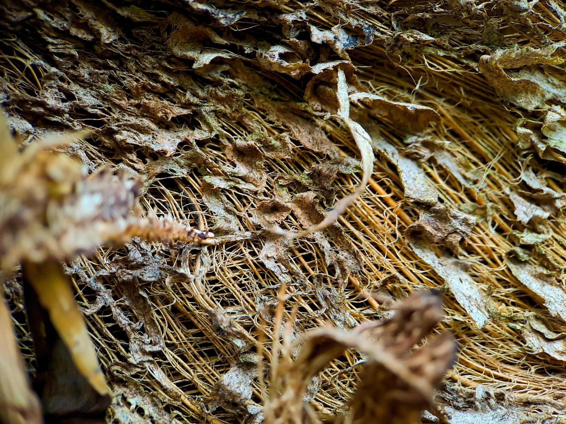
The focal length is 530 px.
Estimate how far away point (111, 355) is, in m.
0.203
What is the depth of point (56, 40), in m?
0.229
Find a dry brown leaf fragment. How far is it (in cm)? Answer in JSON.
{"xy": [458, 282], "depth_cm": 24.5}
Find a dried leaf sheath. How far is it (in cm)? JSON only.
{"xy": [66, 318], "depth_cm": 15.3}
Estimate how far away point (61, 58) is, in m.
0.231
